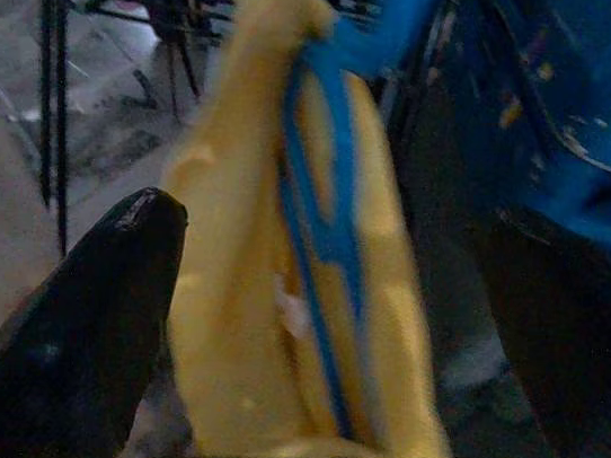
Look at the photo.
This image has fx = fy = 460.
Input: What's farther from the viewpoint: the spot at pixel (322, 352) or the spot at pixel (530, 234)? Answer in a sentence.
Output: I think the spot at pixel (322, 352).
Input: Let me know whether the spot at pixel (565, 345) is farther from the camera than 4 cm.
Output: Yes.
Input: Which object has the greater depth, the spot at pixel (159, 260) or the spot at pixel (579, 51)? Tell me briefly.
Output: The spot at pixel (579, 51), by depth.
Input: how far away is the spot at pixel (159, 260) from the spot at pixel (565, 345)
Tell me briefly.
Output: 7.1 cm
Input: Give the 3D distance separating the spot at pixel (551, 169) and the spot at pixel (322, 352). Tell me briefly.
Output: Around 33.6 cm.
